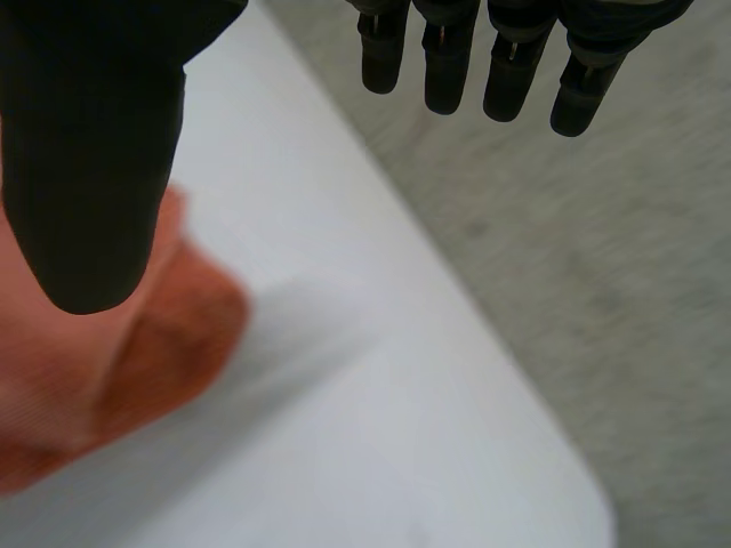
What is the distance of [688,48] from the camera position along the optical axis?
51.5 centimetres

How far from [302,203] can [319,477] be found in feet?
0.94

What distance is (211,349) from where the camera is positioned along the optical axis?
305 mm

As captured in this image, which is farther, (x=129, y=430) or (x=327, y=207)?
(x=327, y=207)

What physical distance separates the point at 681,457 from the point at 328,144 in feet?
2.10

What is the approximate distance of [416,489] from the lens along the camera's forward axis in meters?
0.37

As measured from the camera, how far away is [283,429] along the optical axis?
1.019 ft

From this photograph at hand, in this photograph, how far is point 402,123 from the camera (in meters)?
0.70

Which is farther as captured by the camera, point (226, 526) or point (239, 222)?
point (239, 222)

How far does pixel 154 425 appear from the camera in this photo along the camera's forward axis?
9.94 inches

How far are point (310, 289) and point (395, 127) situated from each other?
392 millimetres

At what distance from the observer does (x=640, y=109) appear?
54.7 centimetres

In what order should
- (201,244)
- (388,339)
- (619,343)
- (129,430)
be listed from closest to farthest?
1. (129,430)
2. (201,244)
3. (388,339)
4. (619,343)

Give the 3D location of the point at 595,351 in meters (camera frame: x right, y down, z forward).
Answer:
(0.325, 0.112, 0.622)

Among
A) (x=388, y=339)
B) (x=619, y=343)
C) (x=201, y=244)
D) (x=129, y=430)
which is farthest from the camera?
(x=619, y=343)

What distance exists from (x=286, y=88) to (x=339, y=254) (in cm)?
30.5

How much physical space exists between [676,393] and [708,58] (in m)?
0.41

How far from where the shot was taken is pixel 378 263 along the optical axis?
1.786 feet

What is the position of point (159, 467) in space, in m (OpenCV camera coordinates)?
(-0.109, 0.106, 0.241)

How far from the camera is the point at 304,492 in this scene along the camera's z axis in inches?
11.58

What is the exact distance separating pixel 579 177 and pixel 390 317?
32.8cm

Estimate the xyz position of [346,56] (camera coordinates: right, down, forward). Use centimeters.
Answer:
(-2.4, -34.8, 73.0)

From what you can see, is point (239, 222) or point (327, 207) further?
point (327, 207)
